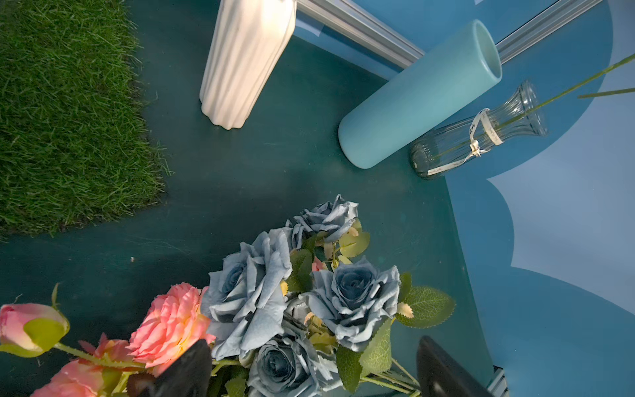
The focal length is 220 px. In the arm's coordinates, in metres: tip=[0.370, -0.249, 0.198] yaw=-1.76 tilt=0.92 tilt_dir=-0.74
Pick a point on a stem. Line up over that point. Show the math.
Stem: pixel (104, 363)
Spot straight below the gripper: (254, 319)
Gap right in the image ≈ -0.083 m
Gap up in the image ≈ -0.029 m
Image right, in the arm's axes = (cos(yaw), sin(yaw)) = (cos(-1.76), sin(-1.76)) = (-0.188, -0.982)
Image up, in the arm's axes = (-sin(yaw), cos(yaw)) = (0.982, -0.188)
Move = gap right × image right + gap up × image up = -0.083 × (-0.188, -0.982) + (-0.029) × (0.982, -0.188) = (-0.013, 0.087) m
Target = tip + move = (0.370, -0.249) + (-0.013, 0.087) = (0.357, -0.162) m
Distance to move = √((-0.013)² + 0.087²) = 0.088 m
Already lined up (within 0.02 m)? 0.088 ≥ 0.02, so no
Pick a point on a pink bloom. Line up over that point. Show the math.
Pink bloom: pixel (175, 324)
Spot straight below the gripper: (254, 319)
Gap right in the image ≈ -0.043 m
Gap up in the image ≈ -0.005 m
Image right, in the arm's axes = (cos(yaw), sin(yaw)) = (cos(-1.76), sin(-1.76)) = (-0.188, -0.982)
Image up, in the arm's axes = (-sin(yaw), cos(yaw)) = (0.982, -0.188)
Move = gap right × image right + gap up × image up = -0.043 × (-0.188, -0.982) + (-0.005) × (0.982, -0.188) = (0.003, 0.043) m
Target = tip + move = (0.370, -0.249) + (0.003, 0.043) = (0.373, -0.206) m
Distance to move = √(0.003² + 0.043²) = 0.043 m
Already lined up (within 0.02 m)? 0.043 ≥ 0.02, so no
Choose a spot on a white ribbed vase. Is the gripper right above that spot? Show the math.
White ribbed vase: pixel (254, 23)
Spot straight below the gripper: (254, 319)
Gap right in the image ≈ -0.027 m
Gap up in the image ≈ 0.188 m
Image right, in the arm's axes = (cos(yaw), sin(yaw)) = (cos(-1.76), sin(-1.76)) = (-0.188, -0.982)
Image up, in the arm's axes = (-sin(yaw), cos(yaw)) = (0.982, -0.188)
Move = gap right × image right + gap up × image up = -0.027 × (-0.188, -0.982) + 0.188 × (0.982, -0.188) = (0.190, -0.009) m
Target = tip + move = (0.370, -0.249) + (0.190, -0.009) = (0.560, -0.258) m
Distance to move = √(0.190² + (-0.009)²) = 0.190 m
Lined up (within 0.02 m)? 0.190 ≥ 0.02, so no
